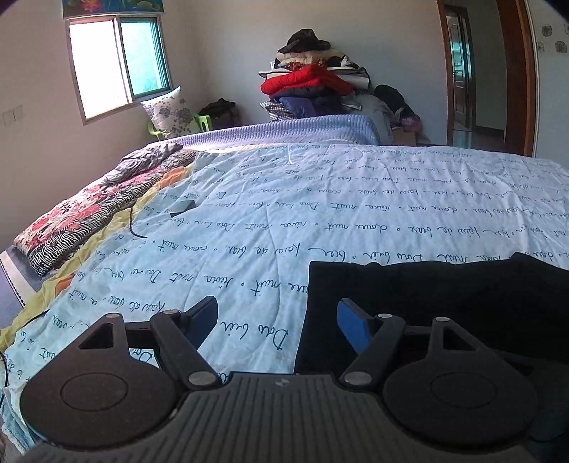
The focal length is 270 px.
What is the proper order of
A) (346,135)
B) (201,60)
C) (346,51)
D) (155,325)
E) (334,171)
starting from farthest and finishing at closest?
(201,60)
(346,51)
(346,135)
(334,171)
(155,325)

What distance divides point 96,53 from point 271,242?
2.391 metres

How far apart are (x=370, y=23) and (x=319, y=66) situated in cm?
88.6

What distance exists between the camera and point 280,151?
79.5cm

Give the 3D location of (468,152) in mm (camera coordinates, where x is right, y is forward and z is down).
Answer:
(551, 610, -252)

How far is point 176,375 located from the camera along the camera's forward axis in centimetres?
6.2

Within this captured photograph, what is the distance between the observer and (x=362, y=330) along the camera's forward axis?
3.99 inches

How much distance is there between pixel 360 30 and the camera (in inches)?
72.86

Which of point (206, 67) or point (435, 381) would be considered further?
point (206, 67)

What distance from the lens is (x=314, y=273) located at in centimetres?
28.3

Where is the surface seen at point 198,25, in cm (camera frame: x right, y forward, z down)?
(-97.4, 226.6, -250.6)

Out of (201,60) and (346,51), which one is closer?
(346,51)

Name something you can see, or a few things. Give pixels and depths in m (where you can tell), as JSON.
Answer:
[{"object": "black cable", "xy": [131, 223]}, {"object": "black pants", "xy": [445, 306], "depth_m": 0.226}, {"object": "red jacket", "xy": [305, 82], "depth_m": 1.713}]

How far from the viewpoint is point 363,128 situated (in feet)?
3.567

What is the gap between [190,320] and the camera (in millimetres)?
110

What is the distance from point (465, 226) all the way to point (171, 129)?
2.301m

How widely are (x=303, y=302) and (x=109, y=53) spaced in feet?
8.404

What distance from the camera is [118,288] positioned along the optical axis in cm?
34.9
